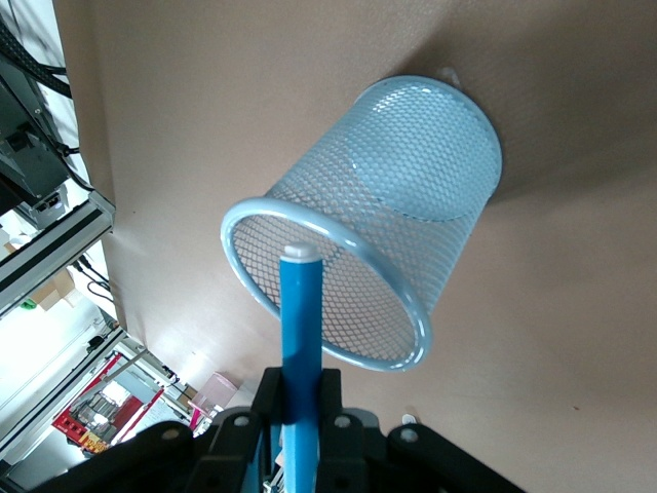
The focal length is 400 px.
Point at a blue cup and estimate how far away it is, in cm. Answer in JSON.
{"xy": [411, 195], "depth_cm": 13.3}
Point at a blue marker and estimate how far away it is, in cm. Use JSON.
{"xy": [301, 329], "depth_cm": 13.5}
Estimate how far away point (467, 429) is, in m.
0.41
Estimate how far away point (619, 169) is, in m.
0.15
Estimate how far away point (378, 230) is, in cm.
12.1
